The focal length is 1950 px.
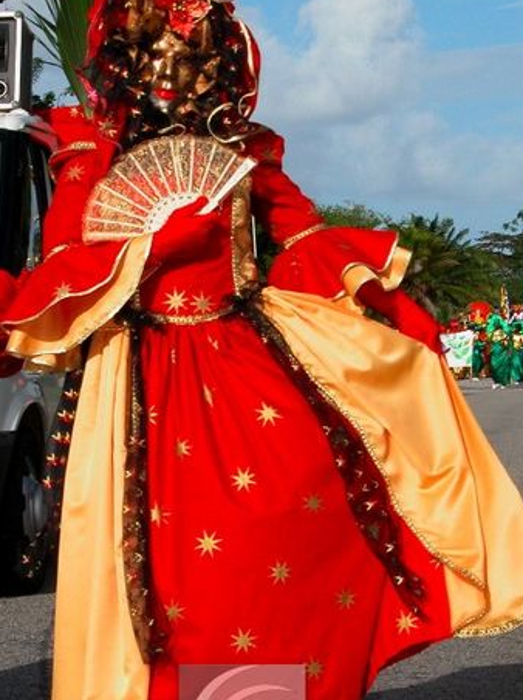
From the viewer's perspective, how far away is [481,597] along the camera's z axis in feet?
16.5

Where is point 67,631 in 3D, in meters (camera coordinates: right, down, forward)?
(-0.48, 0.70, 4.85)

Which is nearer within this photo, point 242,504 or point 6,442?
point 242,504

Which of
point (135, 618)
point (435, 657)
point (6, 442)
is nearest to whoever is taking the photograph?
point (135, 618)

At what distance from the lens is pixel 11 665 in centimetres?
711

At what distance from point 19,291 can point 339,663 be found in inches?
50.7

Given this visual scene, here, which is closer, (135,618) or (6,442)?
(135,618)

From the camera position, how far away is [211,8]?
537 centimetres

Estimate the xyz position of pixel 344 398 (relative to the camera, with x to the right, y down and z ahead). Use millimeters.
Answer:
(215, 127, 5072)

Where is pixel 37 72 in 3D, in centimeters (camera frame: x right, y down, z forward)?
(-177, -220, 1539)

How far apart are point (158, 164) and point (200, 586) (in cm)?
116

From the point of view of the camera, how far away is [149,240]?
5.05 meters

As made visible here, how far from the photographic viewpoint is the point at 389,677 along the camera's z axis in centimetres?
684

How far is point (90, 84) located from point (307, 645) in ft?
5.55

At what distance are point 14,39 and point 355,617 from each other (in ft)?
19.3

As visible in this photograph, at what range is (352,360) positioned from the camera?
5096 mm

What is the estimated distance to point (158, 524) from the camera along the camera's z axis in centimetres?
491

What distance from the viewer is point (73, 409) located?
5.16 meters

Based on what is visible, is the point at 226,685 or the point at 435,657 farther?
the point at 435,657

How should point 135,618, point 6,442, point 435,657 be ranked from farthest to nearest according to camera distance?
point 6,442 > point 435,657 > point 135,618

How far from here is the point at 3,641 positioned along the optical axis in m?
7.64

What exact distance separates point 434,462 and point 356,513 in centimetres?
27

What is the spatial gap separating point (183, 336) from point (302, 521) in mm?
596
